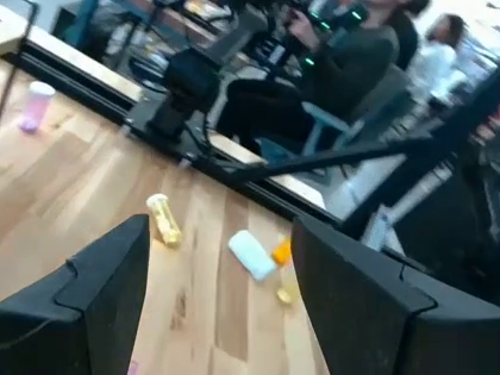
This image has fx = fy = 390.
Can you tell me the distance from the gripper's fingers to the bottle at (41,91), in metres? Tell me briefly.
0.422 m.
